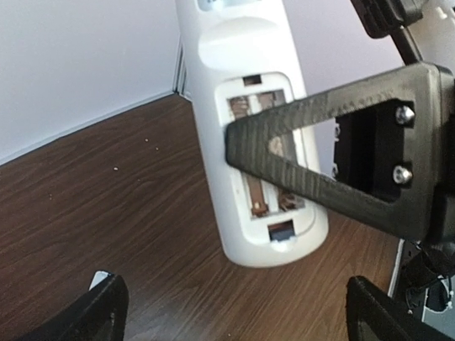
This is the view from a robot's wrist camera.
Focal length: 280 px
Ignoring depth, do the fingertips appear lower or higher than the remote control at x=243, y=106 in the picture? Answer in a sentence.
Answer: The fingertips are lower in the picture.
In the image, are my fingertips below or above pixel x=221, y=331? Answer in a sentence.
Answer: The fingertips appear above pixel x=221, y=331 in the image.
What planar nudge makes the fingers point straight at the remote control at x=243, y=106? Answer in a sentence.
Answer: The gripper is lined up with the remote control at x=243, y=106 once it moves 0.2 cm right and 5.8 cm up.
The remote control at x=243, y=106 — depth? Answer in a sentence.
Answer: The remote control at x=243, y=106 has a depth from the camera of 10.3 cm.
